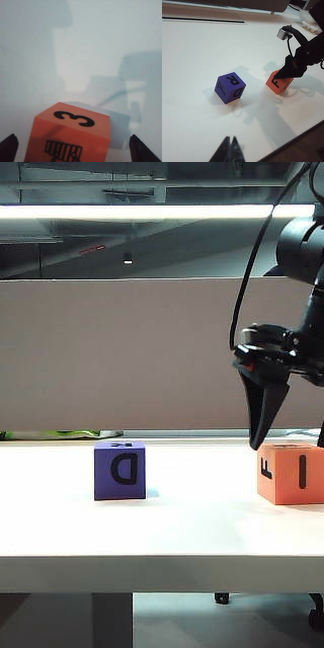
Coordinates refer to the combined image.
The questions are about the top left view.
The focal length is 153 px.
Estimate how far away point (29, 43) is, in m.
0.15
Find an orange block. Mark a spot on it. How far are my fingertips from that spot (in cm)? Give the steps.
Where the fingertips would meet: pixel (74, 140), depth ≈ 9.6 cm
Orange block: pixel (70, 135), depth ≈ 9.5 cm
Ahead = object depth - fingertip depth = 9.5 - 9.6 = -0.1 cm
Right of the fingertips ≈ -0.2 cm
Down from the fingertips ≈ -0.3 cm
Straight-line distance = √(ahead² + right² + down²) = √((-0.1)² + (-0.2)² + (-0.3)²) = 0.4 cm
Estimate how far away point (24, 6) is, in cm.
14.6
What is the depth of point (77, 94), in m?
0.14
